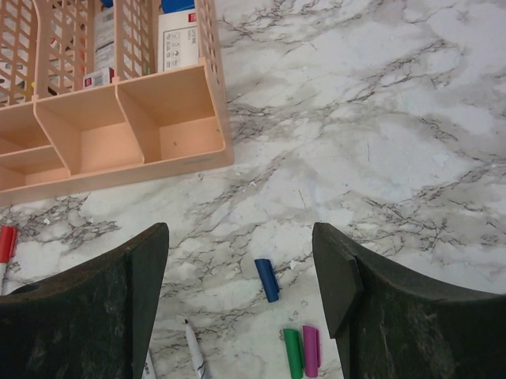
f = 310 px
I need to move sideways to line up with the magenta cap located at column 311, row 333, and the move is 0.058 meters to the right.
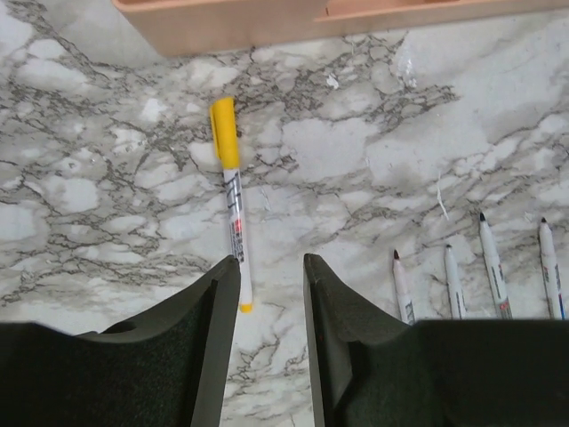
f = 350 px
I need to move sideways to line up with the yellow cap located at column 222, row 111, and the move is 0.030 meters to the left.
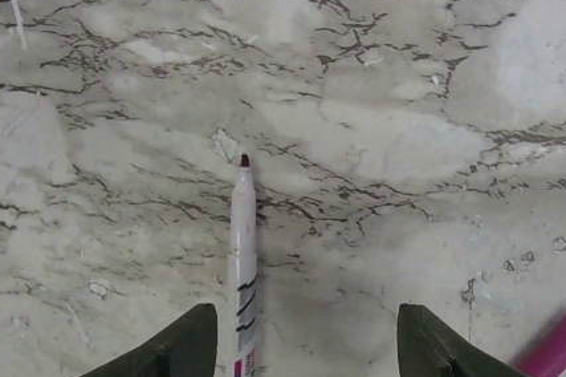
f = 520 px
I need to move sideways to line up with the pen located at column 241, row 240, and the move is 0.022 meters to the left.
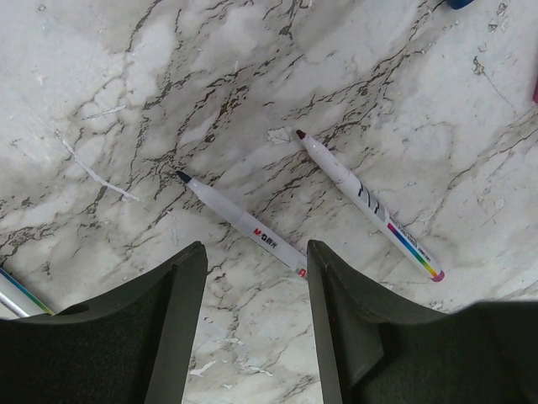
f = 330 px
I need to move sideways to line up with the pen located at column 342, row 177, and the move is 0.041 meters to the right.
